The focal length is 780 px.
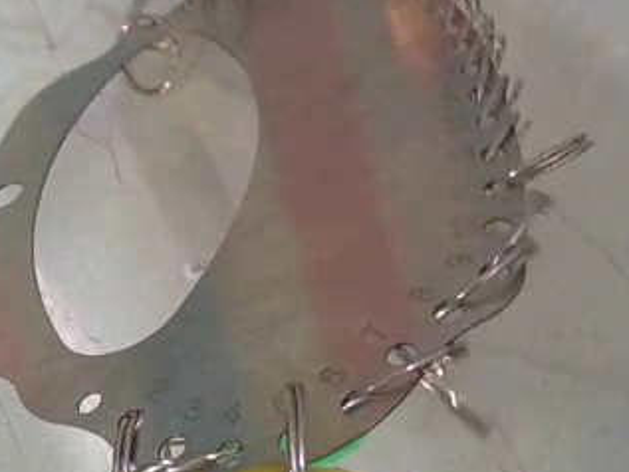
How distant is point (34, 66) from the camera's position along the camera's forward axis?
0.795 ft

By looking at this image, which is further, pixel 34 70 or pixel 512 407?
pixel 34 70

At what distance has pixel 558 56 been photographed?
21.1 centimetres

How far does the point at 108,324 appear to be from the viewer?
0.221m

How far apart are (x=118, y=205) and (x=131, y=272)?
0.021 metres

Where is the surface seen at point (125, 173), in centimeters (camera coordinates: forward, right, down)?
(22.9, -5.6, -1.9)

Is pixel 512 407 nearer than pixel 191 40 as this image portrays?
Yes

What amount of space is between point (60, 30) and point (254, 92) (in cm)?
7.9

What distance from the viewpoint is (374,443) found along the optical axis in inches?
7.92

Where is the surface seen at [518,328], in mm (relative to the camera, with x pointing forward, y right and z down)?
(199, 51, 23)

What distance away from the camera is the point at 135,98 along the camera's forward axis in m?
0.233

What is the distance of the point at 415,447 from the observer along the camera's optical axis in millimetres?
199

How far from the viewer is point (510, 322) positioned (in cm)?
20.0

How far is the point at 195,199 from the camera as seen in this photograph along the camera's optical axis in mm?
223

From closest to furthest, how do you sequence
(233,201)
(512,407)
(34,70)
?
(512,407), (233,201), (34,70)

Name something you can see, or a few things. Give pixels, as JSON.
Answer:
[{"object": "green key", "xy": [336, 457]}, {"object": "keyring", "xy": [336, 177]}]

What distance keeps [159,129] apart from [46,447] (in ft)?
0.317

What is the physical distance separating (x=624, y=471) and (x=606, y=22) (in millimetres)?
115
